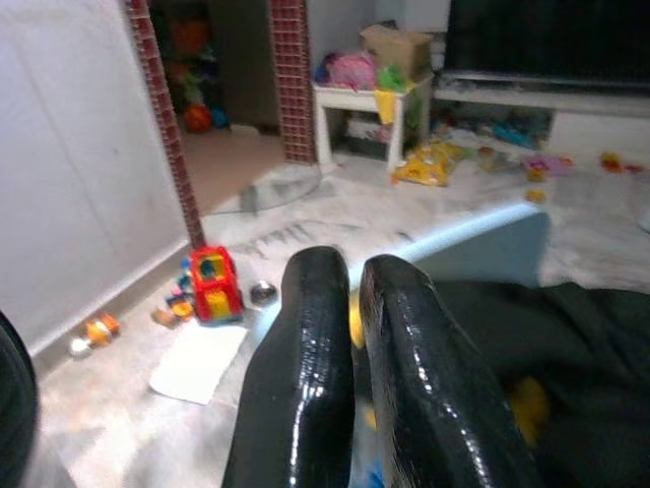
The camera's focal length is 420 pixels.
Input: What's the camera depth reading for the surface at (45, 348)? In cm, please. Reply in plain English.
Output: Somewhere near 103.9 centimeters.
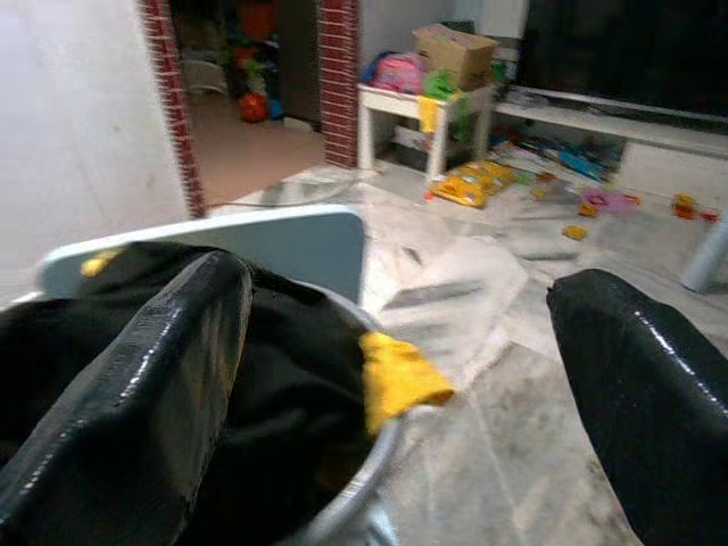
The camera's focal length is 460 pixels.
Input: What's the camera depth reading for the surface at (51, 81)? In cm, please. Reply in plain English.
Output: Somewhere near 115.1 centimeters.
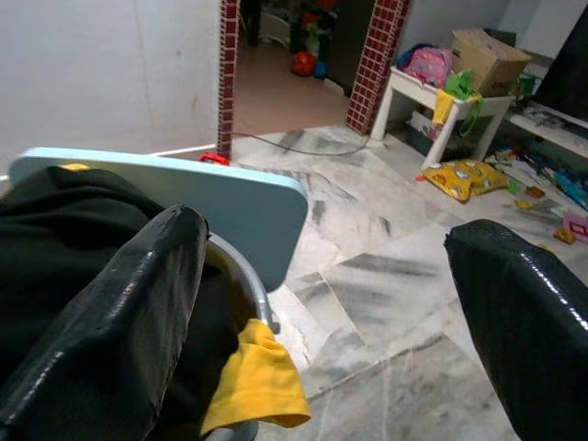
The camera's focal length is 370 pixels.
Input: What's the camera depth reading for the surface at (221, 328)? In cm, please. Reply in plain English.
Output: Somewhere near 29.7 centimeters.
